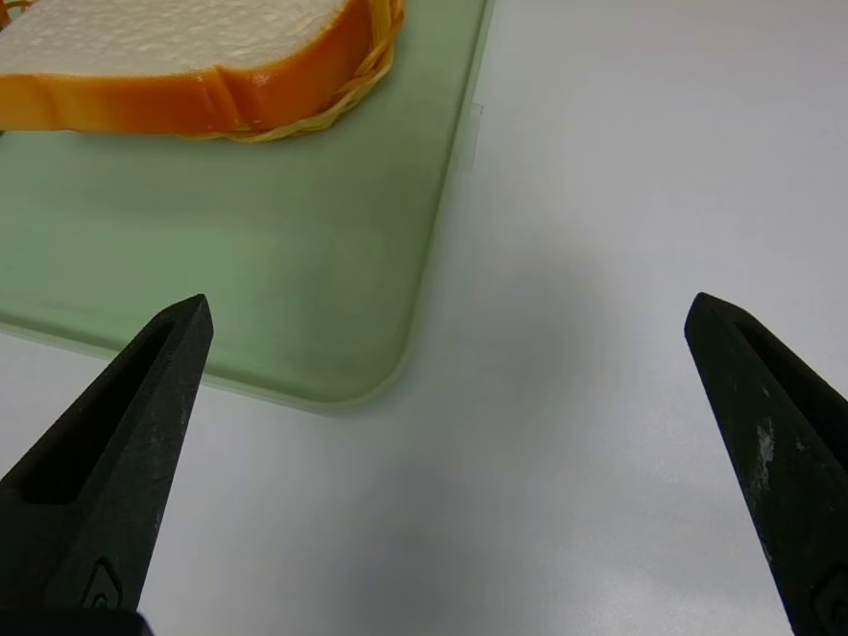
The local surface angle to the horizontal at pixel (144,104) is 55 deg.
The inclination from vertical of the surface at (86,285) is 90 deg.
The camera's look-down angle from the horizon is 76 deg.
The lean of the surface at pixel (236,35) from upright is 62 deg.
